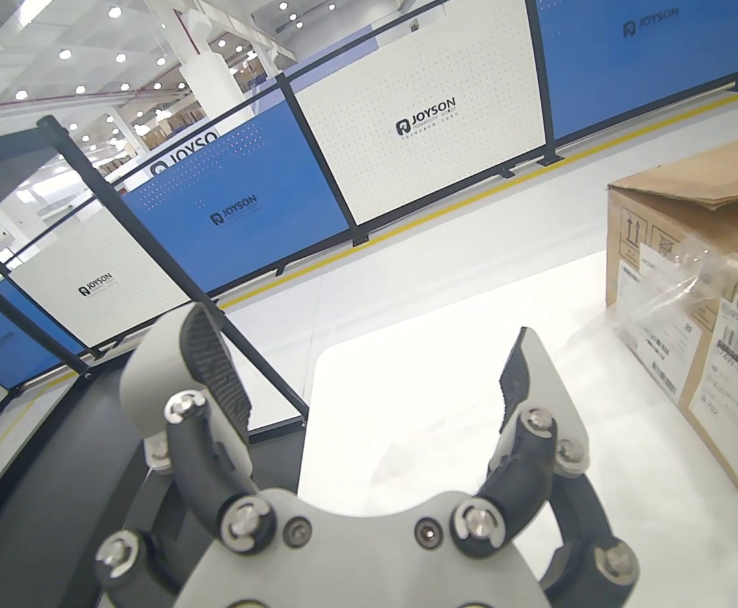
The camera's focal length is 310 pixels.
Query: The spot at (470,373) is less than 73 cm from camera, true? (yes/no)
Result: yes
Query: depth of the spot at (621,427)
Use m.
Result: 0.264 m
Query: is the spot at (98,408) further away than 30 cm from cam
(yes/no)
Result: yes
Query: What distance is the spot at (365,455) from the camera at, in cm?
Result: 34.6 cm
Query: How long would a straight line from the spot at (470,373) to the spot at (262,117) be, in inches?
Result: 86.7 in
